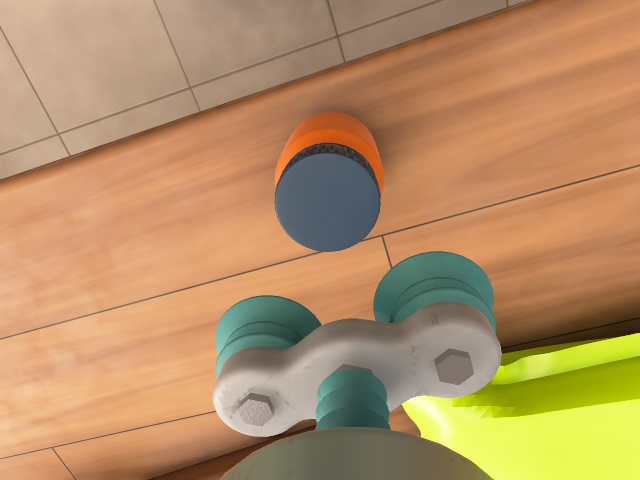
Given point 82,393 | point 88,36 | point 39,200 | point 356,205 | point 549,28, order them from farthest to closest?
point 88,36, point 82,393, point 39,200, point 549,28, point 356,205

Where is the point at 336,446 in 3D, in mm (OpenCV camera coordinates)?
(2, 28, 61)

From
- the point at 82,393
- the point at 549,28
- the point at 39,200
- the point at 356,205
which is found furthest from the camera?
the point at 82,393

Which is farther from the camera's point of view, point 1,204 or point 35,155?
point 35,155

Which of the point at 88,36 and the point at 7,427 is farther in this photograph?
the point at 88,36

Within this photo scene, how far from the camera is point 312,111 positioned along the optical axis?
11.45 inches

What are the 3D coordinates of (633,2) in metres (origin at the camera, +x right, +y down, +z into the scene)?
(0.176, -0.134, 0.258)

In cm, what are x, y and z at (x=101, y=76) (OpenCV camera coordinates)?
(-48.1, -36.0, 101.2)

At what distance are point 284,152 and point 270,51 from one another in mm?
818

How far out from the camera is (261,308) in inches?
5.02

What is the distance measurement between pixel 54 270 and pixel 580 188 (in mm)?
380

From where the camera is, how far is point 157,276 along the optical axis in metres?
0.346

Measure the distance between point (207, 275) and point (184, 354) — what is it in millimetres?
79

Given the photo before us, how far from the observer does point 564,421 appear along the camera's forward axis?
291mm

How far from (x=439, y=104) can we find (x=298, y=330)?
20.8 cm

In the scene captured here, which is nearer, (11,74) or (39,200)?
(39,200)

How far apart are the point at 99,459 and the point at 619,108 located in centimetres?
50.6

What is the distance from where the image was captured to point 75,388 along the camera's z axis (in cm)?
39.5

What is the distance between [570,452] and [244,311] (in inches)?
10.85

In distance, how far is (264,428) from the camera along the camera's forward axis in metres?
0.115

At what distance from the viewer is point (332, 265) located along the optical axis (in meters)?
0.335

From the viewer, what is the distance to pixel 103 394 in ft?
1.301

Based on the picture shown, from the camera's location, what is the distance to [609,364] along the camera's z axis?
30.8 cm
